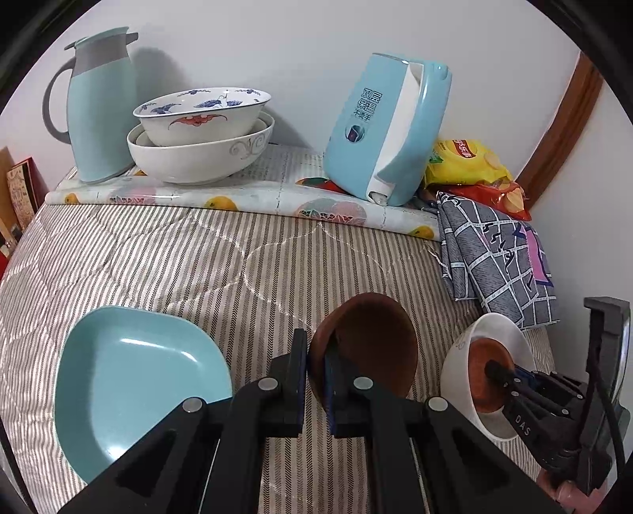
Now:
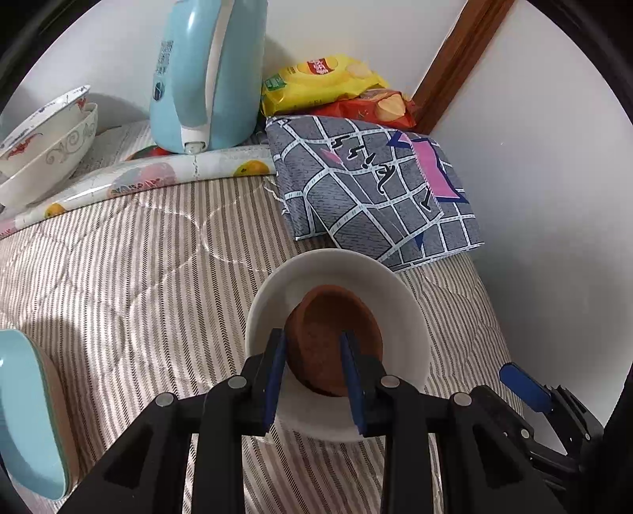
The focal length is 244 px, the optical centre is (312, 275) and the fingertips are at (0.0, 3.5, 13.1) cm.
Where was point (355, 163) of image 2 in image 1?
[494, 247]
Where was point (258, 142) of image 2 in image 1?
[419, 207]
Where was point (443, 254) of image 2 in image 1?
[533, 326]
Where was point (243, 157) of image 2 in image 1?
[419, 220]
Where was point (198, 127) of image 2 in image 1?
[390, 183]
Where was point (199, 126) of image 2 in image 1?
[391, 183]
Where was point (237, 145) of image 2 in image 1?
[403, 205]
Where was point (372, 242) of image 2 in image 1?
[511, 312]
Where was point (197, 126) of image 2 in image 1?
[389, 182]
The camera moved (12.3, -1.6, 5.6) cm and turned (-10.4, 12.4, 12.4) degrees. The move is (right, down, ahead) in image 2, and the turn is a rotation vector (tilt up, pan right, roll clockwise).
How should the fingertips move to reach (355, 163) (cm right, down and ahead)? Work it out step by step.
Same point in image 1: (494, 247)
Lens distortion: too large to triangulate
Depth by eye ≈ 23.5 cm
Right of the camera ≈ 4.5 cm
Down from the camera ≈ -11.8 cm
Offset = (right, down, depth) - fingertips = (4.5, -11.8, 23.5) - (0.0, 3.5, 13.1) = (4.5, -15.3, 10.4) cm
Between the fingers? no
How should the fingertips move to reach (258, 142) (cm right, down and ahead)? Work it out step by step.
Same point in image 1: (419, 207)
Lens distortion: too large to triangulate
Depth by eye ≈ 27.1 cm
Right of the camera ≈ -6.9 cm
Down from the camera ≈ -16.9 cm
Offset = (right, down, depth) - fingertips = (-6.9, -16.9, 27.1) - (0.0, 3.5, 13.1) = (-6.9, -20.4, 14.0) cm
Between the fingers? no
